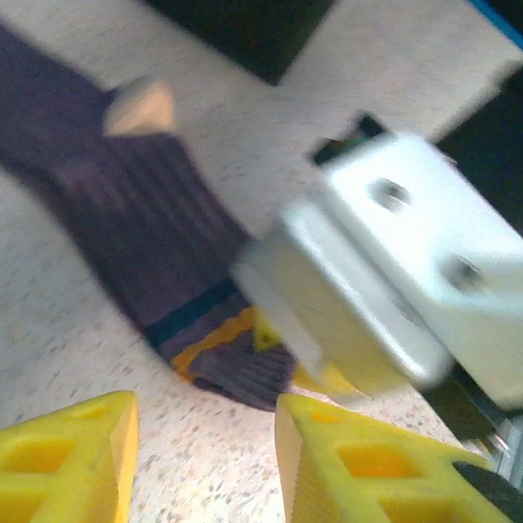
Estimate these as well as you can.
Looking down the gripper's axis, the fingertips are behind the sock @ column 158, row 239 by 14.3 centimeters.
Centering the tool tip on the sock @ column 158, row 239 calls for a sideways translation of 2.7 centimeters to the left.
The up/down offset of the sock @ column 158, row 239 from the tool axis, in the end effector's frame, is 2.2 centimeters down.
